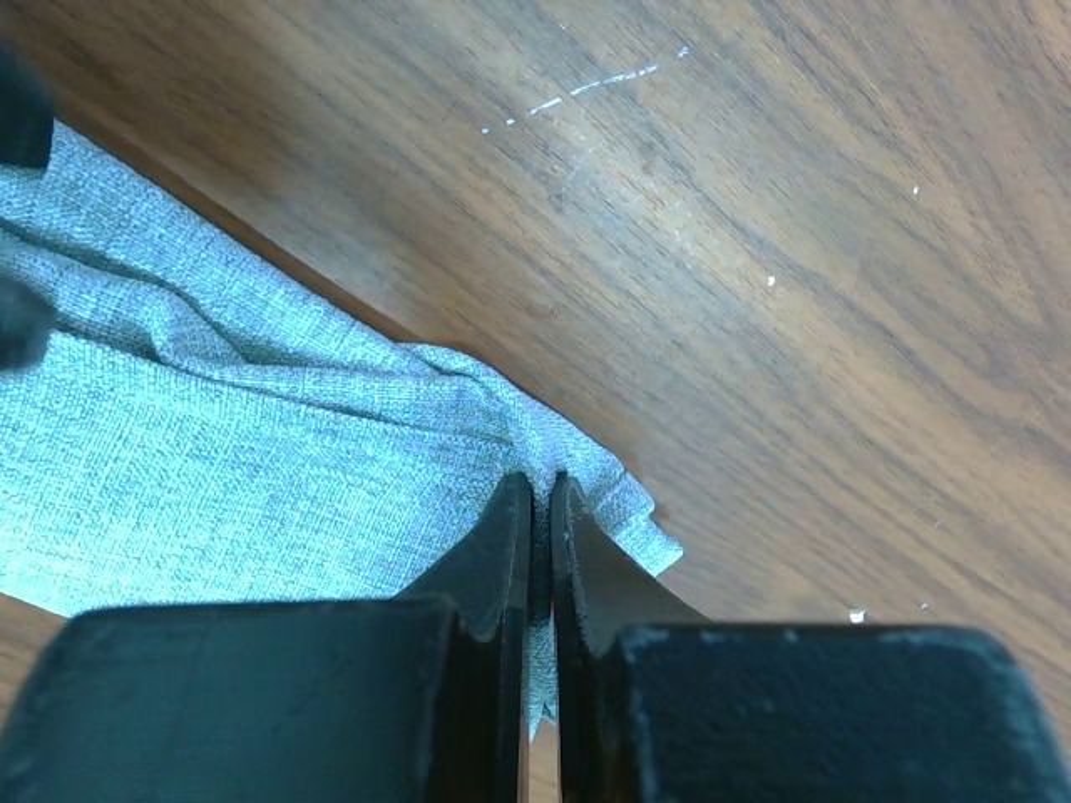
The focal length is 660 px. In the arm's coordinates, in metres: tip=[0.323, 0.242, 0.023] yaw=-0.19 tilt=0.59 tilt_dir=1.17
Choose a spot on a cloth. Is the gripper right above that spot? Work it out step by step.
Cloth: at (221, 442)
Going straight down, the gripper lands at: (537, 471)
Gap right in the image ≈ -0.064 m
Gap up in the image ≈ 0.017 m
Image right, in the arm's axes = (cos(yaw), sin(yaw)) = (cos(-0.19), sin(-0.19)) = (0.982, -0.189)
Image up, in the arm's axes = (-sin(yaw), cos(yaw)) = (0.189, 0.982)
Move = gap right × image right + gap up × image up = -0.064 × (0.982, -0.189) + 0.017 × (0.189, 0.982) = (-0.060, 0.029) m
Target = tip + move = (0.323, 0.242) + (-0.060, 0.029) = (0.263, 0.271) m
Distance to move = √((-0.060)² + 0.029²) = 0.067 m
Lined up (within 0.02 m)? 0.067 ≥ 0.02, so no
